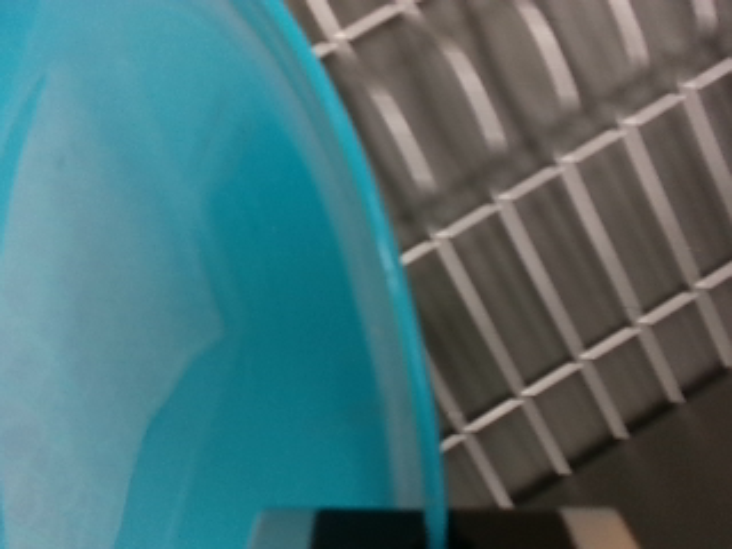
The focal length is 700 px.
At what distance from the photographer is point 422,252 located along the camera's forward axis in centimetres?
30.8

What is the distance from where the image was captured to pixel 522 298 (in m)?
0.318

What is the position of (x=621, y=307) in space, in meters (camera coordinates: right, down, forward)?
(0.112, 0.016, 0.324)

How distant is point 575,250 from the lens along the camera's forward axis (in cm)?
32.0

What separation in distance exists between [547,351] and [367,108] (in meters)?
0.137

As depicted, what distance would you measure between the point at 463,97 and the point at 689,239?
0.405ft

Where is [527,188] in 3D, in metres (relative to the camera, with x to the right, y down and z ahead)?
(0.066, -0.038, 0.311)

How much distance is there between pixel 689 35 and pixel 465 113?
10.2 centimetres

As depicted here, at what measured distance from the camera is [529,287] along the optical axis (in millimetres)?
318

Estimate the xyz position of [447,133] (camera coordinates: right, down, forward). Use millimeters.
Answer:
(30, -61, 304)

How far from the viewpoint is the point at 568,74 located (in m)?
0.303

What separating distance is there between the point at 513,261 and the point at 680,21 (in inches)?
4.91

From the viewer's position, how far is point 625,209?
0.319 m

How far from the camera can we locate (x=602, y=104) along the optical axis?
0.309m

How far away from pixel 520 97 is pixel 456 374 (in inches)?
4.98

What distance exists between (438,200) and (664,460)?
14.7cm

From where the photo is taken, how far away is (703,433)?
0.304 meters

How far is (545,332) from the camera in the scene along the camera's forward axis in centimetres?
32.2
